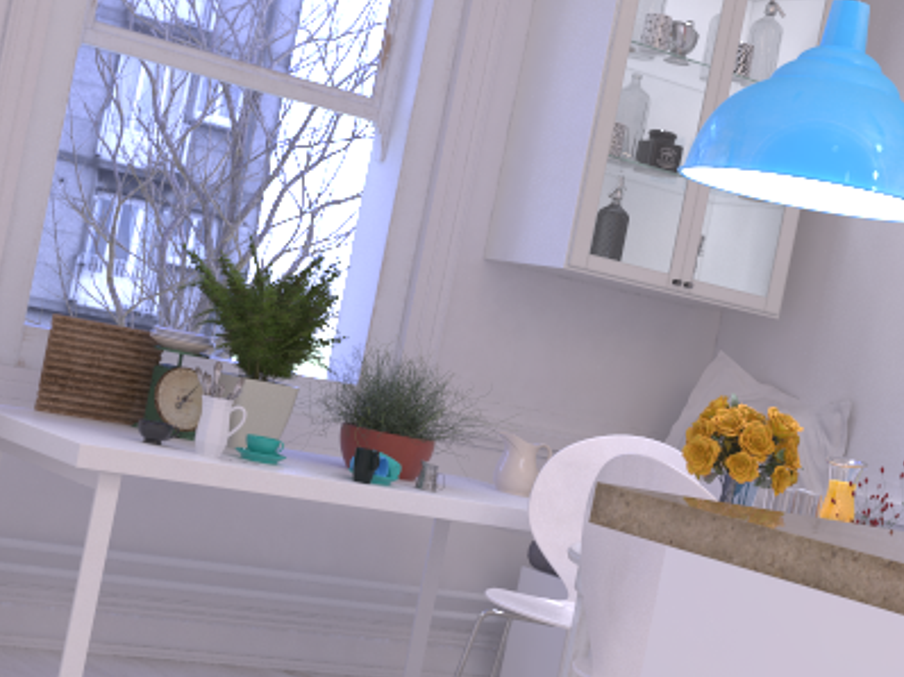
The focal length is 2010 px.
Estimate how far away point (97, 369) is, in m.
4.890
